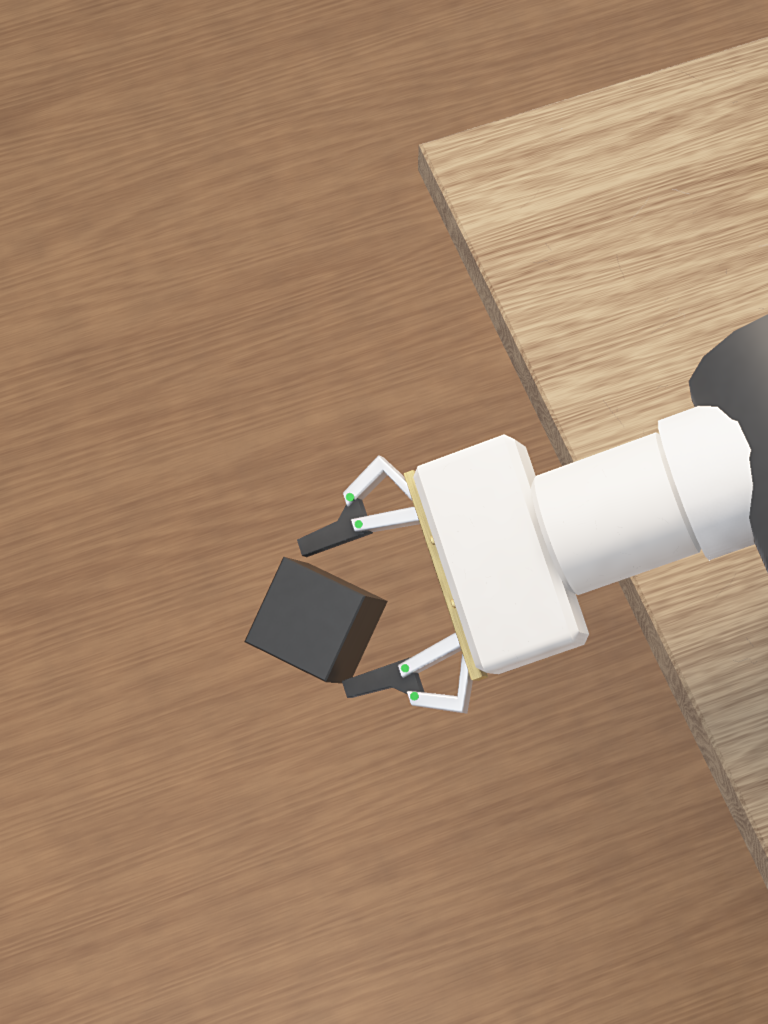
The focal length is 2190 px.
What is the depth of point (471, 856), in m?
2.049
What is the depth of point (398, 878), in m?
2.039
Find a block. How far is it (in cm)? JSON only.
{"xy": [315, 621], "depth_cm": 111.6}
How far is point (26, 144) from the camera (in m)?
2.436
